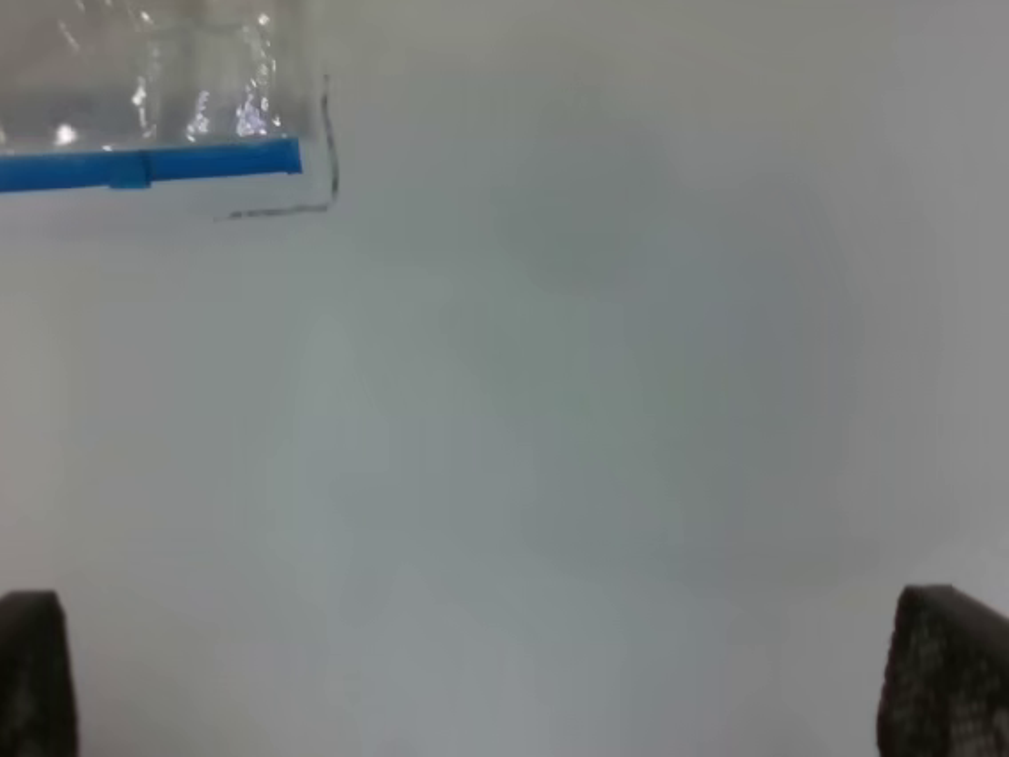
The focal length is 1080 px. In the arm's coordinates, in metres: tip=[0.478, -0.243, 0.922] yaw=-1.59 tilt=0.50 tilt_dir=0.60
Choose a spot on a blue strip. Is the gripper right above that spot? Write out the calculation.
Blue strip: pixel (118, 169)
Where the gripper would land: (637, 502)
Gap right in the image ≈ -0.160 m
Gap up in the image ≈ 0.099 m
Image right, in the arm's axes = (cos(yaw), sin(yaw)) = (cos(-1.59), sin(-1.59)) = (-0.019, -1.000)
Image up, in the arm's axes = (-sin(yaw), cos(yaw)) = (1.000, -0.019)
Move = gap right · image right + gap up · image up = -0.160 · (-0.019, -1.000) + 0.099 · (1.000, -0.019) = (0.102, 0.158) m
New position = tip + move = (0.478, -0.243) + (0.102, 0.158) = (0.580, -0.085) m
Distance to move = √(0.102² + 0.158²) = 0.188 m
Lined up (within 0.02 m)? 0.188 ≥ 0.02, so no
